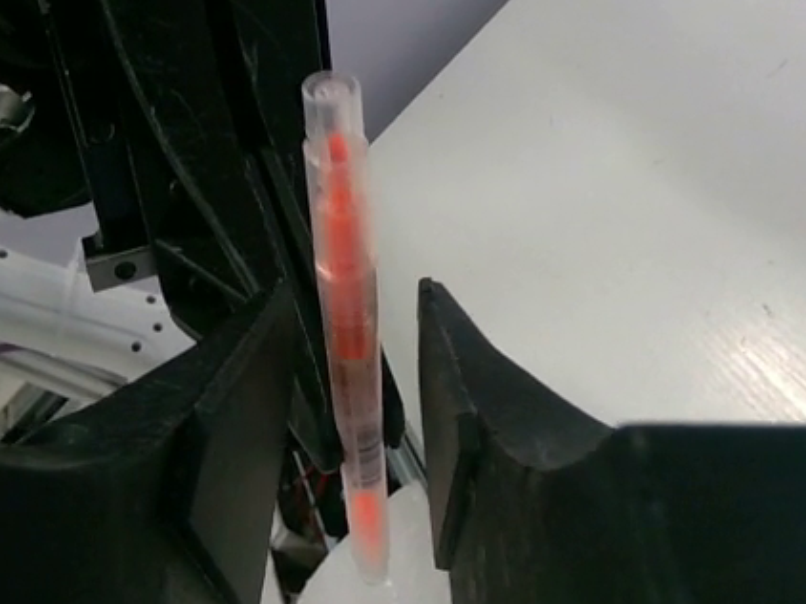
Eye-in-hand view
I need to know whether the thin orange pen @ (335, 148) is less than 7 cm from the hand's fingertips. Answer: yes
